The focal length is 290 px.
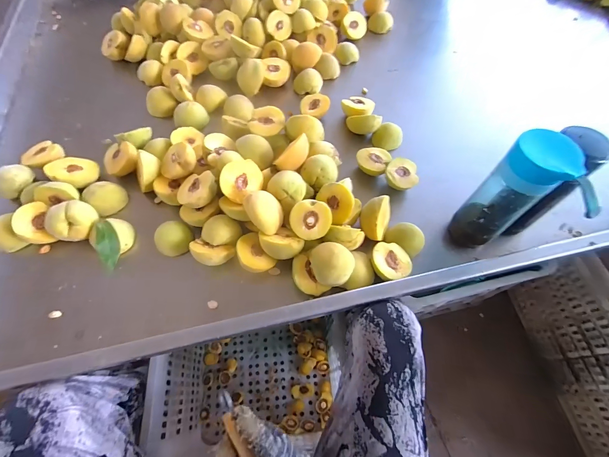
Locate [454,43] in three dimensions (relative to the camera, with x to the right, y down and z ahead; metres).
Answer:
(0.618, -0.762, 1.211)

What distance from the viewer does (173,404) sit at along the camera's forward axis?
1.831ft

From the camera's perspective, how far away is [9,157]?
0.612m

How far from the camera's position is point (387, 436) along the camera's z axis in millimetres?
345

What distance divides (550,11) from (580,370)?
40.61 inches

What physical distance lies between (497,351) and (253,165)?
78.4 cm

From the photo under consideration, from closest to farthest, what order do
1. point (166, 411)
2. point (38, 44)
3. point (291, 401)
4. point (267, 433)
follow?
point (267, 433) → point (166, 411) → point (291, 401) → point (38, 44)

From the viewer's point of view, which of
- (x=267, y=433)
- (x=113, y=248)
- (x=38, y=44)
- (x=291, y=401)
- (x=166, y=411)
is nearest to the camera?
(x=267, y=433)

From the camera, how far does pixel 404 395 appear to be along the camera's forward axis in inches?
13.86

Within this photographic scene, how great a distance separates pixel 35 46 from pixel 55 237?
0.688 metres

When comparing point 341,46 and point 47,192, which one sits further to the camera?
point 341,46

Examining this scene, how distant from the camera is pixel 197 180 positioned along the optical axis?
0.476m

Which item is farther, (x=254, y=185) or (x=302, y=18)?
(x=302, y=18)

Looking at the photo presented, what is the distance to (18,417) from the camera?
1.047ft

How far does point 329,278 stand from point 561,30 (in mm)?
1130

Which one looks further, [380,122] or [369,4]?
[369,4]

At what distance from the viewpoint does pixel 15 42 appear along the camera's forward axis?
2.307 ft

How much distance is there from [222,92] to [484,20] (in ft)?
3.433

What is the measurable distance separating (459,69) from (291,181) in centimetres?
120.1

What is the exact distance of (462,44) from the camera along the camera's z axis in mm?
1188

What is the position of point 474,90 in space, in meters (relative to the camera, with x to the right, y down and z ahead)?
(0.729, -0.590, 1.261)

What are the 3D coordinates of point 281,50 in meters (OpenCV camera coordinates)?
(-0.053, -0.415, 0.686)

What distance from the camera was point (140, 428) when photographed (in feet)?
1.564
